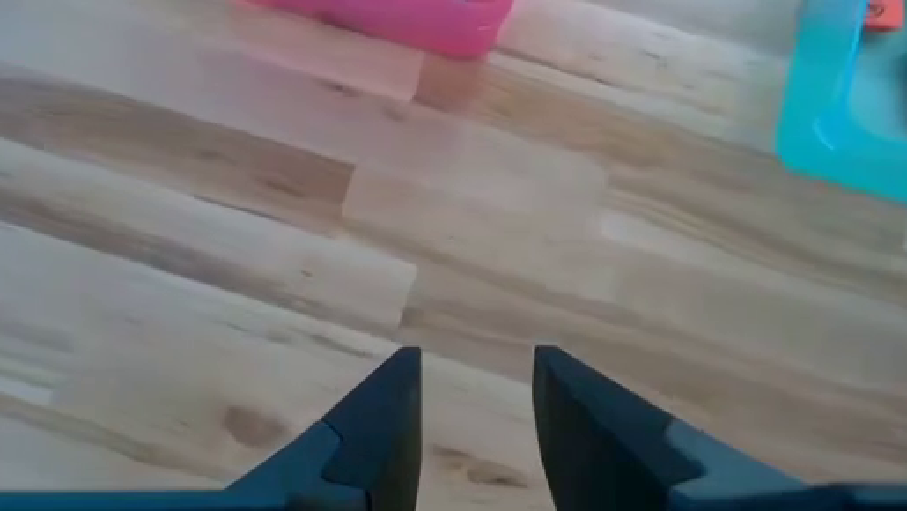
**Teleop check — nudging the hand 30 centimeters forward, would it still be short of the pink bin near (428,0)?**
No

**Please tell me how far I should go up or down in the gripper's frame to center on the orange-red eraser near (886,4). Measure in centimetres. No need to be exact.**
9 centimeters up

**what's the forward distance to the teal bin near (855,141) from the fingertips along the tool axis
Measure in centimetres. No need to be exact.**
18 centimeters

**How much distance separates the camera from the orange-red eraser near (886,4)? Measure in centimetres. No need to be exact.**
33 centimeters

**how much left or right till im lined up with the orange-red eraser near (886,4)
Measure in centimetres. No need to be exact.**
25 centimeters to the right

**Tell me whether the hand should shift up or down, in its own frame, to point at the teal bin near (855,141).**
Up

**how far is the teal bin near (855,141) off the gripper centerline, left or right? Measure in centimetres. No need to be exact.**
19 centimeters to the right

